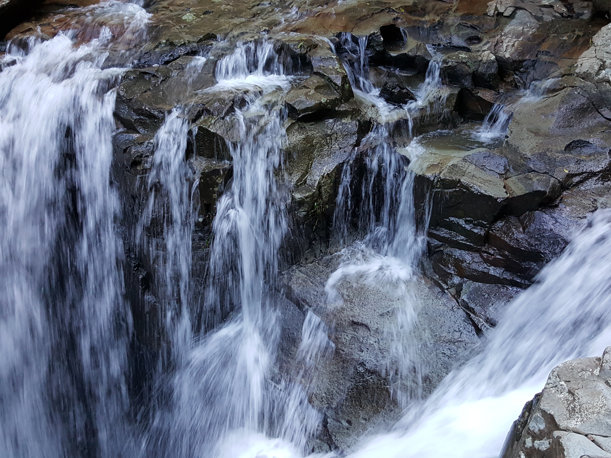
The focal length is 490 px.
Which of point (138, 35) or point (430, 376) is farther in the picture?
point (138, 35)

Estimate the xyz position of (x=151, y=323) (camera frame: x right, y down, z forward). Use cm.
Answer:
(-150, 92, 483)

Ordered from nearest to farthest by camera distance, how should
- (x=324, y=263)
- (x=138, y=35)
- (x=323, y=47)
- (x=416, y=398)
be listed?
(x=416, y=398)
(x=324, y=263)
(x=323, y=47)
(x=138, y=35)

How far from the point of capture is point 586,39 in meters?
5.40

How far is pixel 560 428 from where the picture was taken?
6.90 feet

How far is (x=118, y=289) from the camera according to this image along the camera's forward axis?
5050 millimetres

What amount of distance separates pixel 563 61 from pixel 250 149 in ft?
11.4

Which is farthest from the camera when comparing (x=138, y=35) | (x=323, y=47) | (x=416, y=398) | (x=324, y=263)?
(x=138, y=35)

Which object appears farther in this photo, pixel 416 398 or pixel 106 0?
pixel 106 0

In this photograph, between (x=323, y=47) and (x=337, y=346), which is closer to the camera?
(x=337, y=346)

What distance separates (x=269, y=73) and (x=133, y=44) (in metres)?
2.10

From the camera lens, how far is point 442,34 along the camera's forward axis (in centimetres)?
597

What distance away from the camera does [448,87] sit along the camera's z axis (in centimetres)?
540

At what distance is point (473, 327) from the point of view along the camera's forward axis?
3846 mm

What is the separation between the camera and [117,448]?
4804mm

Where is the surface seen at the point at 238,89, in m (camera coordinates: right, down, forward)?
(-0.69, -1.44, 5.06)

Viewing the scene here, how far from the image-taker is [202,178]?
4490 millimetres

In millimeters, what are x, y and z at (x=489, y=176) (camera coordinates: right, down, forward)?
(1591, -459, 4158)

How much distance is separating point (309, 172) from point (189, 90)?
1753 millimetres

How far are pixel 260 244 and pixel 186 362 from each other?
4.31 feet

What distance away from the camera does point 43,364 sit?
5.25 meters

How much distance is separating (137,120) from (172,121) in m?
0.47

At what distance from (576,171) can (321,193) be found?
2.25 m
